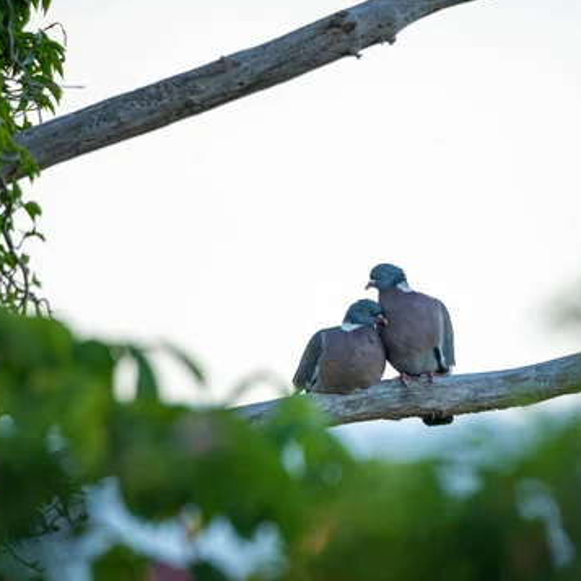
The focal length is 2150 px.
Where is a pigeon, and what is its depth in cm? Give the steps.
Position in the image: (414, 329)
Endpoints: (386, 264), (451, 422)
Apparent size = √((451 − 386)² + (422 − 264)²) = 171 px
Actual size ≈ 36.0 cm
Distance from the camera = focal length × actual size ÷ apparent size = 2150 × 36.0 ÷ 171 = 452.6 cm
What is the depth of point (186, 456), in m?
2.213
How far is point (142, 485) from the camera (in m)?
2.204
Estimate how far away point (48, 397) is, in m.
2.231
